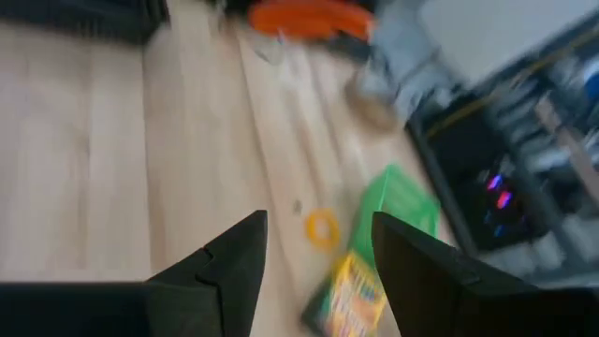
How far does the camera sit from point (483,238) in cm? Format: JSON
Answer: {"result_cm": 226.6}
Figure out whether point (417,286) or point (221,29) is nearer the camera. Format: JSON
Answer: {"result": "point (417,286)"}
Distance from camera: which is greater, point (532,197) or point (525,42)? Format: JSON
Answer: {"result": "point (532,197)"}
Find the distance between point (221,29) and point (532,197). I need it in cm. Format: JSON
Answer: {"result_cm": 250.7}
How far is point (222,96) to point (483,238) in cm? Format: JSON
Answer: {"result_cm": 247.1}
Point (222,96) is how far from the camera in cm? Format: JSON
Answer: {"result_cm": 39.1}
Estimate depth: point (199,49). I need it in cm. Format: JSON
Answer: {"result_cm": 40.6}
